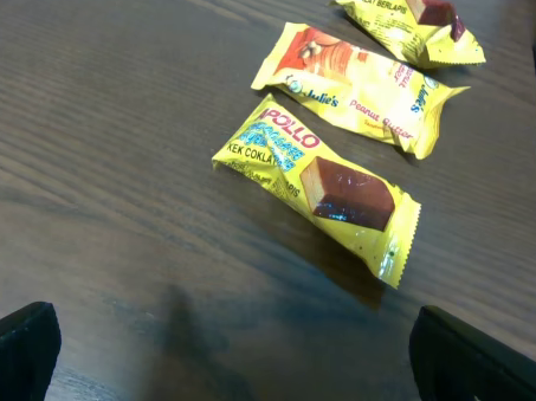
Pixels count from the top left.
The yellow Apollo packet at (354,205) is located 0.112 m from the end effector's fingertips.
